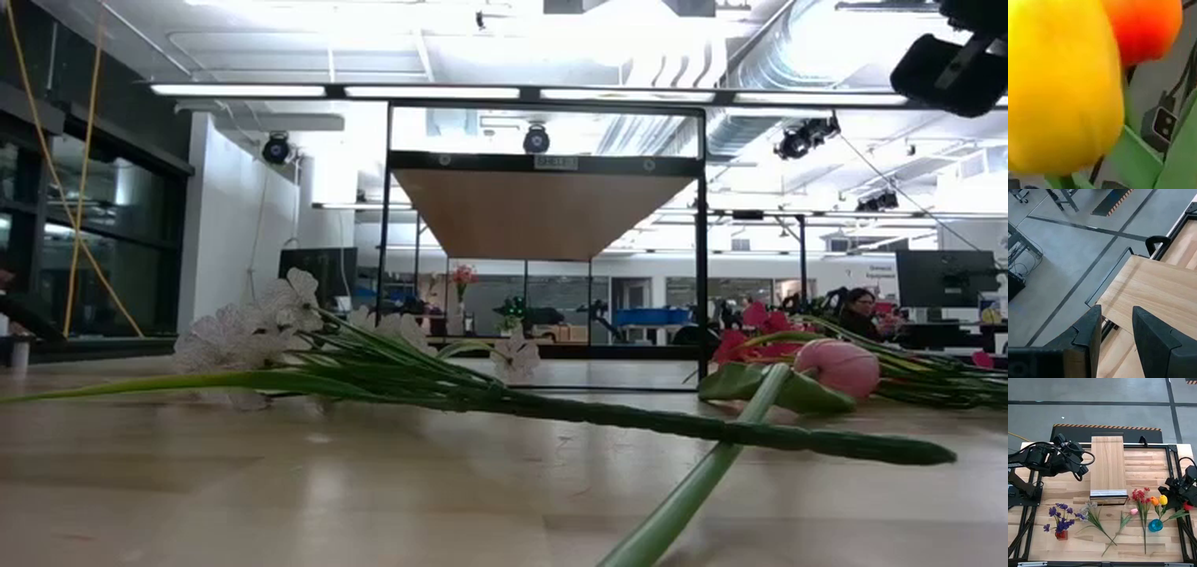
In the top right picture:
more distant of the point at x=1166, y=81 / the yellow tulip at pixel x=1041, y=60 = point at x=1166, y=81
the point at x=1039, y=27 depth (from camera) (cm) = 8.0
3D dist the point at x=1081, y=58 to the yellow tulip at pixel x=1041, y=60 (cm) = 0.9
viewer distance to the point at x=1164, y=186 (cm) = 12.7
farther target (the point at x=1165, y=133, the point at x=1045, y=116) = point at x=1165, y=133
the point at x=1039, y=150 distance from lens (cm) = 8.5
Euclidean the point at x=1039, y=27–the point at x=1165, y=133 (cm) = 44.2
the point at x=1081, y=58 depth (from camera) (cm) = 8.4
